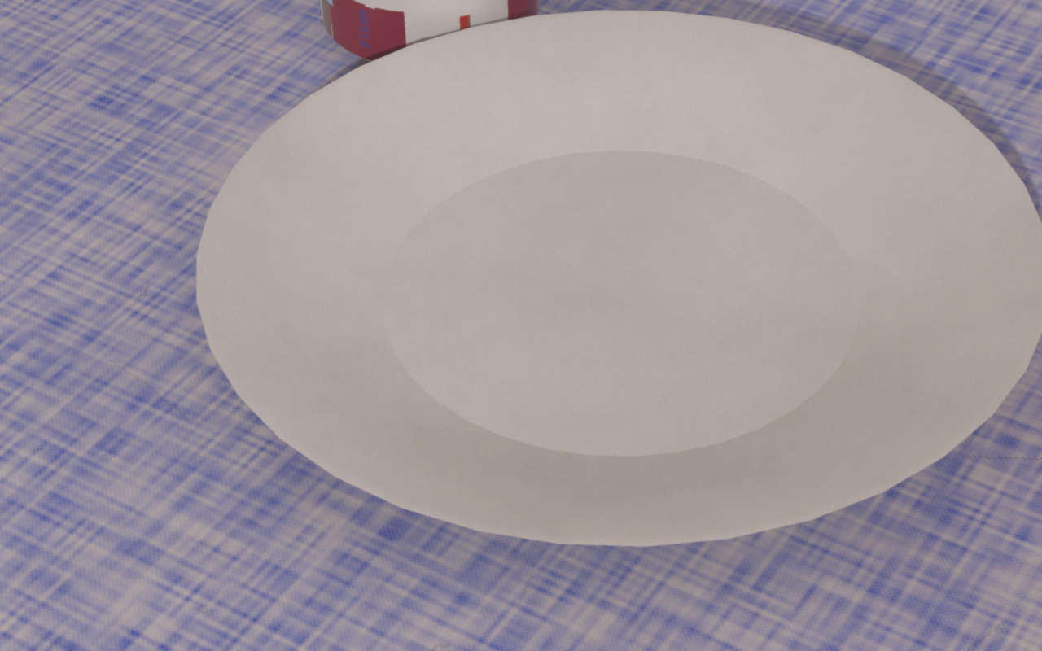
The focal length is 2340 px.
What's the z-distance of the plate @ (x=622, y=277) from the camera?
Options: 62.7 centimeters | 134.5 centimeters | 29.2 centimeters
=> 62.7 centimeters
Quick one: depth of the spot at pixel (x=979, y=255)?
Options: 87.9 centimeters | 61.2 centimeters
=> 61.2 centimeters
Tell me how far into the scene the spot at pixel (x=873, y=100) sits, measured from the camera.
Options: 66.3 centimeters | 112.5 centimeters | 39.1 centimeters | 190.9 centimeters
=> 66.3 centimeters
